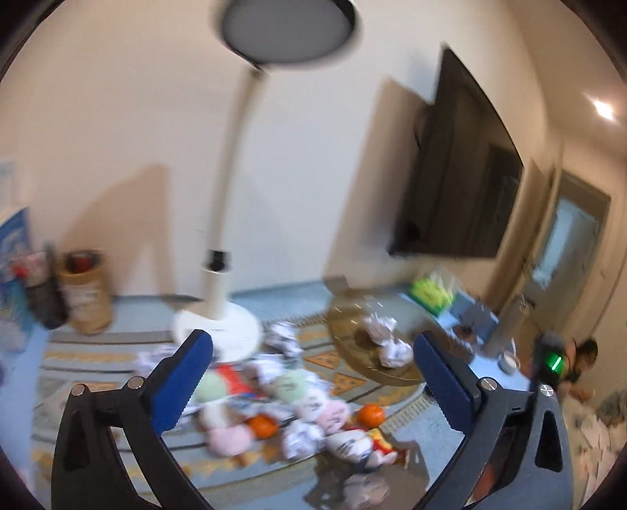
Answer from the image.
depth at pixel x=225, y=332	38.9 cm
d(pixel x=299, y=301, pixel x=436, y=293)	43.6 cm
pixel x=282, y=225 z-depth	48.2 cm
